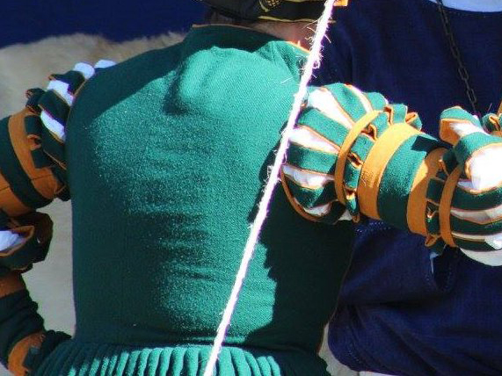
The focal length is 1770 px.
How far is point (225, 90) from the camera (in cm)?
263.2
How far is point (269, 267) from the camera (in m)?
2.637
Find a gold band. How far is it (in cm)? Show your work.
Pixel: (380, 166)
Edge pixels: (360, 212), (399, 123)
Size in pixels = sqrt((399 - 360)**2 + (212 - 123)**2) = 97 px
Real size ~ 14.0 cm
Depth = focal length * real size / size in pixels = 1770 * 14.0 / 97 = 255.5 cm
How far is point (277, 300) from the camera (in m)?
2.653
